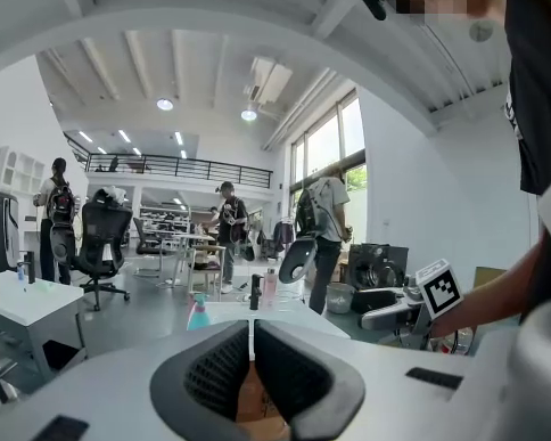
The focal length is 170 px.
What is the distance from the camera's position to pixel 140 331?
991 millimetres

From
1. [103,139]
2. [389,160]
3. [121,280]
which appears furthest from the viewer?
[103,139]

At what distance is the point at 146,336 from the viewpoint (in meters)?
0.948

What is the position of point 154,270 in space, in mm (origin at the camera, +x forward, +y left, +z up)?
(2799, 2380, -968)

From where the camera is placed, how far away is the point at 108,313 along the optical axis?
1.044 meters

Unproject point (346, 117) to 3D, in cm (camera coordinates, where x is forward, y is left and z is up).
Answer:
(416.5, -190.7, 269.2)

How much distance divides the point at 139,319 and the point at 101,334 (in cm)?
39.3

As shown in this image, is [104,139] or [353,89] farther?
[104,139]

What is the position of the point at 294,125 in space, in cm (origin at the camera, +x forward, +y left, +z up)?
(589.9, -72.8, 339.1)

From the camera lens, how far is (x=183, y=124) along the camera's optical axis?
20.146ft

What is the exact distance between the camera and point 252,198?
7019mm

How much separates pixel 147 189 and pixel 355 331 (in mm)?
7854

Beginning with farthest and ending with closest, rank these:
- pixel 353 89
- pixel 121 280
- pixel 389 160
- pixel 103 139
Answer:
pixel 103 139, pixel 353 89, pixel 389 160, pixel 121 280

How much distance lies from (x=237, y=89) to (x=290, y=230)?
5.517 meters

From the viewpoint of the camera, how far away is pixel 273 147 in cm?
740.2

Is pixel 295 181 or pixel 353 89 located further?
pixel 295 181

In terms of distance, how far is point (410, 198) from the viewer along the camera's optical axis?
2.379 meters

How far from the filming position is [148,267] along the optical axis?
2.943 metres

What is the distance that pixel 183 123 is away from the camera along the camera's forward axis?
6132mm

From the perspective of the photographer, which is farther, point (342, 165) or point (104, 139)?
point (104, 139)

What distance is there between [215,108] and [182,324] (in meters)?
7.889

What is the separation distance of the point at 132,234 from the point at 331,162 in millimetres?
7358

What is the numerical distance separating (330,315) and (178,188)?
252.17 inches
